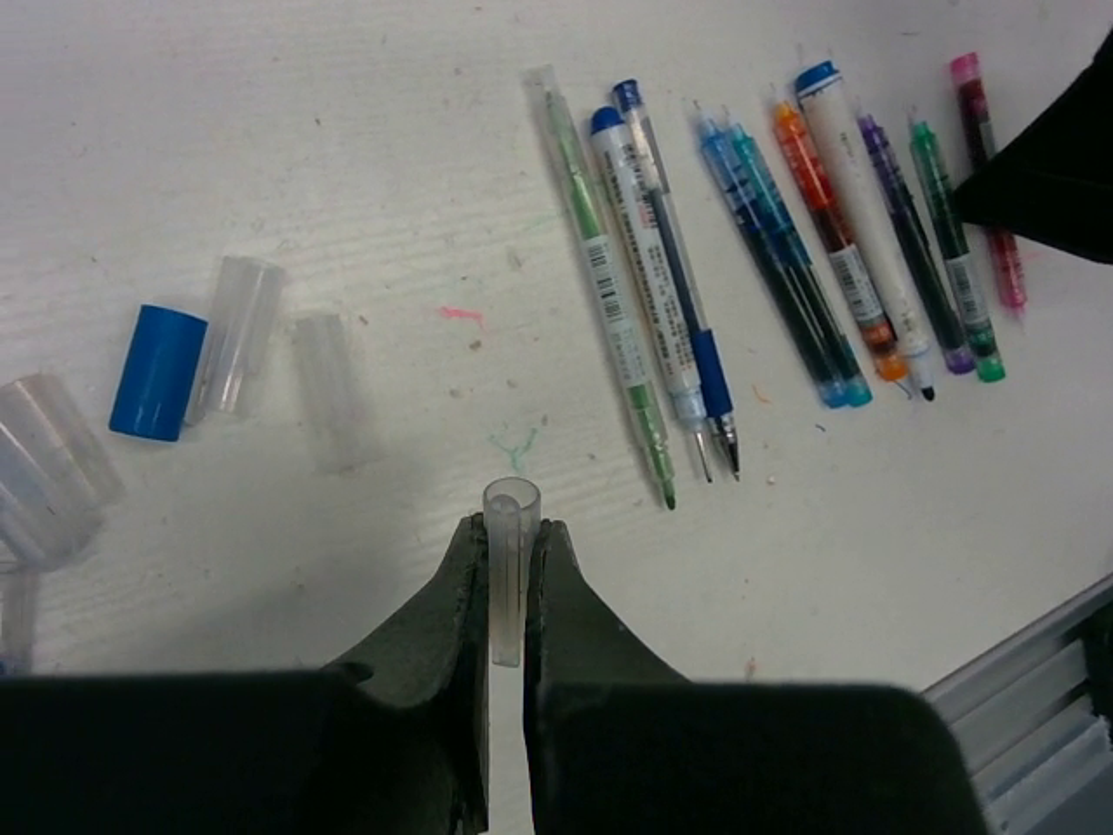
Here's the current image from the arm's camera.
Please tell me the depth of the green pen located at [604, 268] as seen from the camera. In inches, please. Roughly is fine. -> Roughly 8 inches from the viewpoint.
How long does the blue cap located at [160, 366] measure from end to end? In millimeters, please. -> It's about 30 millimeters long.
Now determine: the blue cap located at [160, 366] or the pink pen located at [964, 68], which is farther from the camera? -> It's the pink pen.
